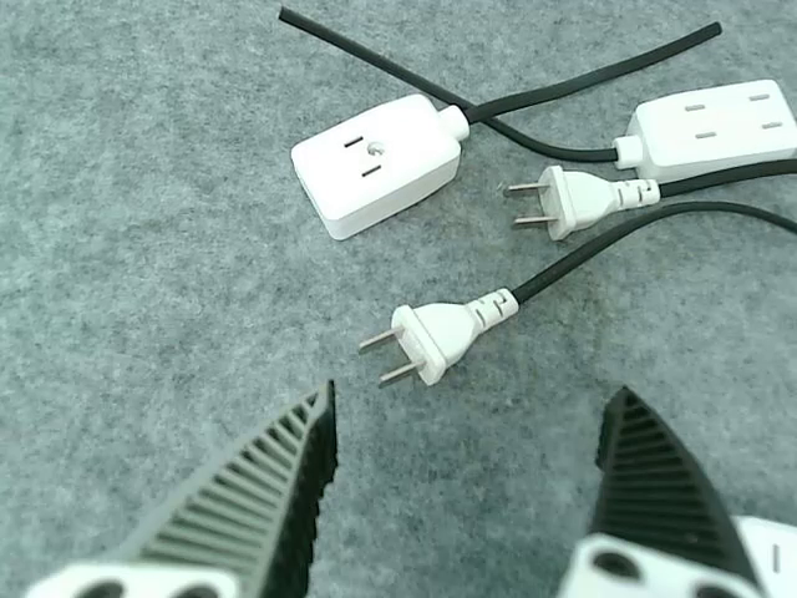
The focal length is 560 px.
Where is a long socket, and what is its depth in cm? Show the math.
Position in the image: (716, 125)
Edge pixels: (696, 90), (712, 171)
Apparent size = √((712 - 696)² + (171 - 90)²) = 83 px
True size ≈ 2.5 cm
Depth = focal length · true size / apparent size = 560 · 2.5 / 83 = 16.9 cm
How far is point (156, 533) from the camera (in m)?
0.081
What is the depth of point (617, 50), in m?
0.197
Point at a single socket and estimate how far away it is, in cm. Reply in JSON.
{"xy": [374, 162], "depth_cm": 15.7}
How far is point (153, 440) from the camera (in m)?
0.145
